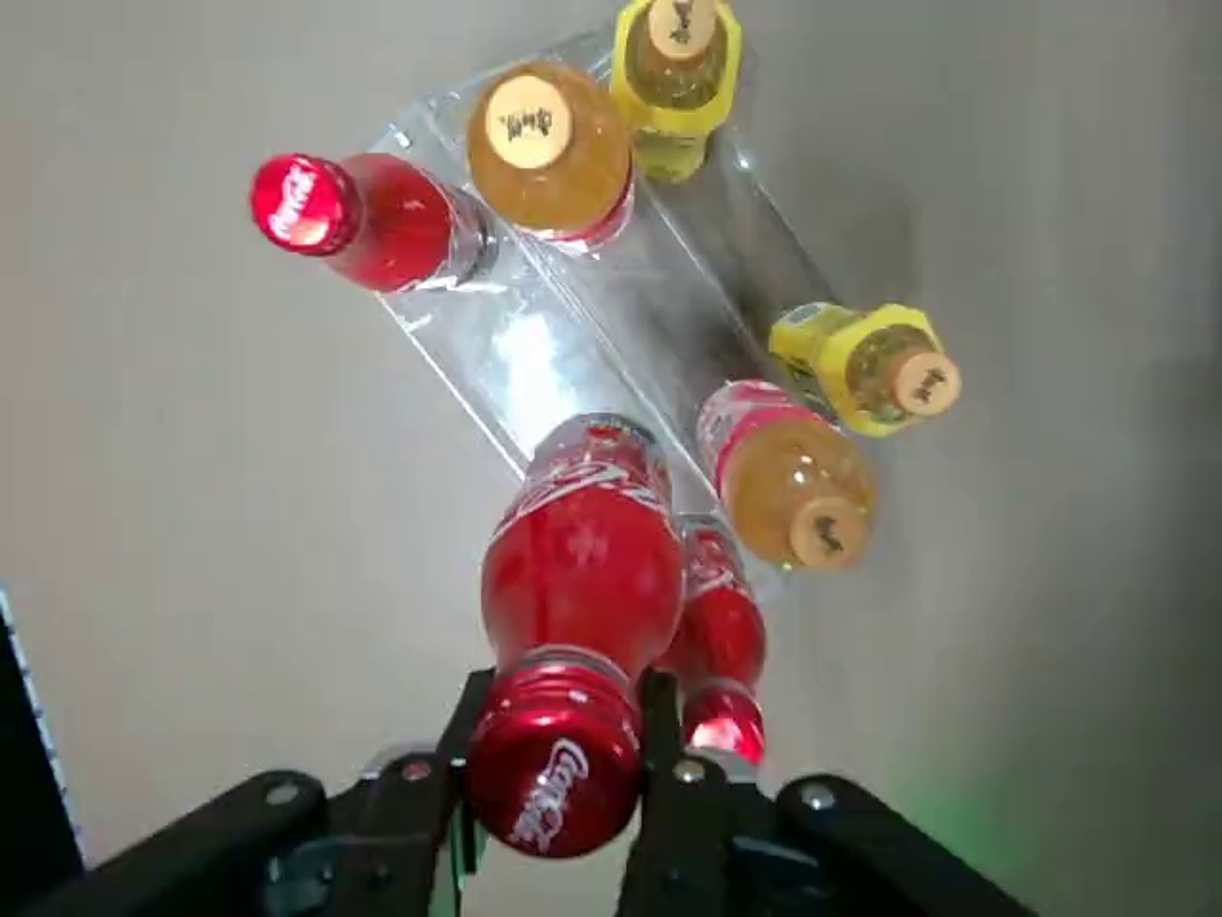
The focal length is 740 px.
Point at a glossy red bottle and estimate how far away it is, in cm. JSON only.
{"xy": [583, 562], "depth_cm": 15.9}
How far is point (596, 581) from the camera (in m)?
0.156
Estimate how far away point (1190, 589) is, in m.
0.580
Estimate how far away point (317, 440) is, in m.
0.571
